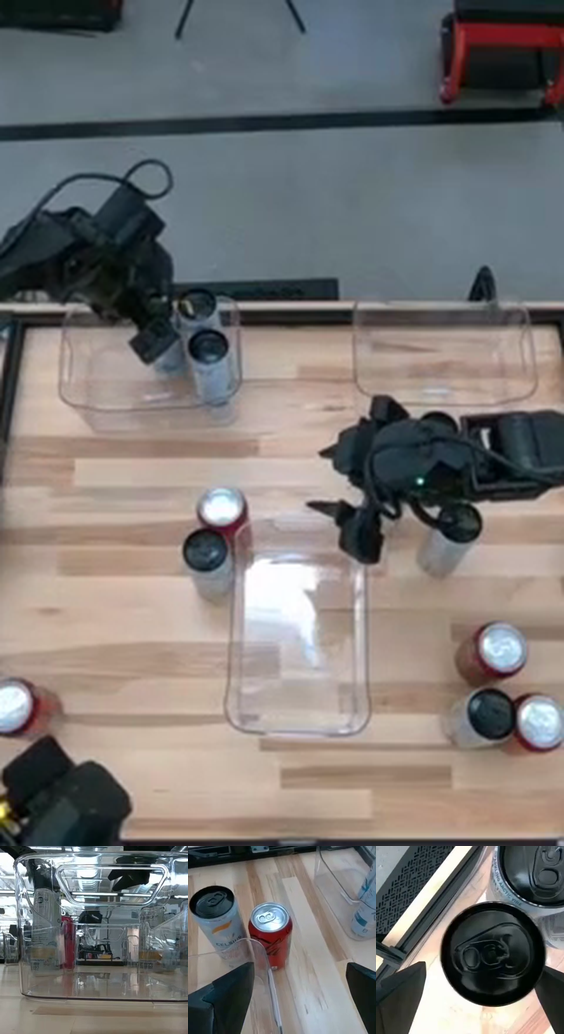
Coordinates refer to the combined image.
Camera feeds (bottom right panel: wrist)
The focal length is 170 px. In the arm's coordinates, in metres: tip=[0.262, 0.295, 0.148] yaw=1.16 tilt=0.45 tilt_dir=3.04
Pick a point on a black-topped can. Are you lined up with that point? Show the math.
Black-topped can: pixel (493, 954)
Spot straight below the gripper: (479, 970)
Gap right in the picture ≈ 0.008 m
Gap up in the picture ≈ 0.011 m
Picture right, in the arm's axes = (cos(yaw), sin(yaw)) = (cos(1.16), sin(1.16)) = (0.399, 0.917)
Picture up, in the arm's axes = (-sin(yaw), cos(yaw)) = (-0.917, 0.399)
Move = gap right × picture right + gap up × picture up = 0.008 × (0.399, 0.917) + 0.011 × (-0.917, 0.399) = (-0.007, 0.012) m
New position = tip + move = (0.262, 0.295) + (-0.007, 0.012) = (0.255, 0.307) m
Length of the move = √((-0.007)² + 0.012²) = 0.014 m
Lined up (within 0.02 m)? 0.014 < 0.02, so yes
